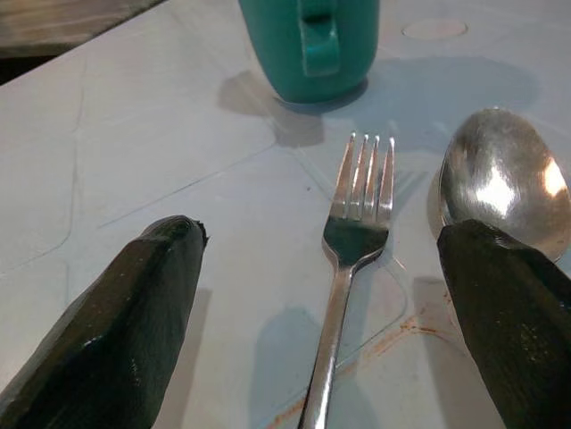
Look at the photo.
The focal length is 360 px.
Next: depth of the fork seen at 362,193 minus depth of the spoon seen at 500,174.
The fork seen at 362,193 is farther by 26 mm.
Next: depth of the surface at 275,112 minus depth of the surface at 28,347.
The surface at 275,112 is farther by 87 mm.
Next: depth of the surface at 365,195 minus depth of the surface at 188,395.
The surface at 365,195 is farther by 43 mm.
Next: depth of the surface at 304,261 minus depth of the surface at 364,366.
The surface at 304,261 is farther by 28 mm.
what is distance of the surface at 206,316 to the camera
115 mm or so.
how far is it the spoon seen at 500,174 to the fork seen at 362,193
I get 47 mm.
If you stretched a string from the surface at 275,112 straight to the surface at 304,261, how long would it be?
They're about 106 mm apart.
how far is the surface at 206,316 from the surface at 188,395 in real life
approx 24 mm
